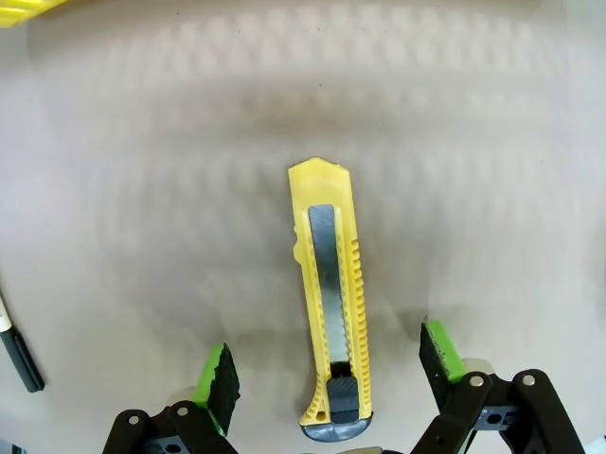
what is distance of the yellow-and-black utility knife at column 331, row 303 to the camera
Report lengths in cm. 13.5 cm
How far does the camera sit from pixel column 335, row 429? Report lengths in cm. 15.5 cm
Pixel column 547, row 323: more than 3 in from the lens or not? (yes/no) yes
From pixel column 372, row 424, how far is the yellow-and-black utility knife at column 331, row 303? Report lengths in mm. 90 mm
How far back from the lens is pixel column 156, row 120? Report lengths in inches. 4.9 in
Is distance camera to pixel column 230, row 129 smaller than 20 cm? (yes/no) yes
